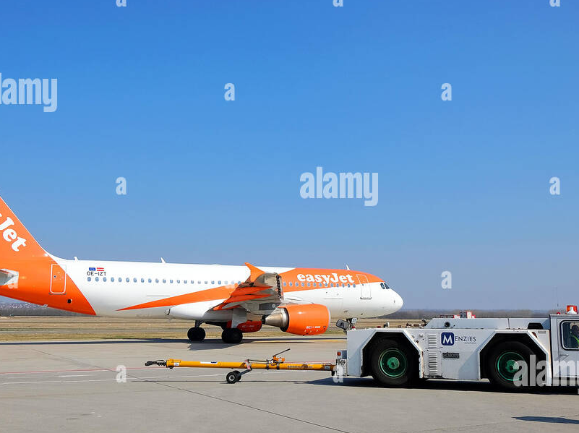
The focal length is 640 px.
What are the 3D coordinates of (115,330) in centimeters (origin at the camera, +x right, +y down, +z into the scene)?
(-1361, 901, 5110)

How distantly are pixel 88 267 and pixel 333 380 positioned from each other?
59.0 feet

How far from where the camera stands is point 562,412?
11.5 m

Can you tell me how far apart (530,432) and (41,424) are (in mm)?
7806

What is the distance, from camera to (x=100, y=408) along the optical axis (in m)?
12.3

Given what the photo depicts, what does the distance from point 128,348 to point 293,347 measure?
293 inches

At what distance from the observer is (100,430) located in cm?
1007

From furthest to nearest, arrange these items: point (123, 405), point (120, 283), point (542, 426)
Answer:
point (120, 283), point (123, 405), point (542, 426)

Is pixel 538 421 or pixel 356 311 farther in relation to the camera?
pixel 356 311

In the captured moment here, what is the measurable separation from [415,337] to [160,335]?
102 feet

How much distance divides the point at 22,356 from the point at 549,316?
19652 millimetres

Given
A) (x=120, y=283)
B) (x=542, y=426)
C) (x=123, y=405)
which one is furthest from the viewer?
(x=120, y=283)

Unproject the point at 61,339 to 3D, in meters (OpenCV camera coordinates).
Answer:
(-13.14, 7.15, 37.94)

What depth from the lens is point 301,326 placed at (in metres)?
28.2

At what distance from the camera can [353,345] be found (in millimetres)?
15332

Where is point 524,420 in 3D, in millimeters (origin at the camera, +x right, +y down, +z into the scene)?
(4021, 3498, 10574)

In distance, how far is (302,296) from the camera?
112 feet

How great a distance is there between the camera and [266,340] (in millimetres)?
36726

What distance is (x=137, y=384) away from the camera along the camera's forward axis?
16.1 metres

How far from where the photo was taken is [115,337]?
127 ft

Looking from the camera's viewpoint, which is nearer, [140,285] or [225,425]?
[225,425]

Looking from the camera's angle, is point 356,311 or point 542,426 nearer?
point 542,426

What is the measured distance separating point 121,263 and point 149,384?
55.5 feet
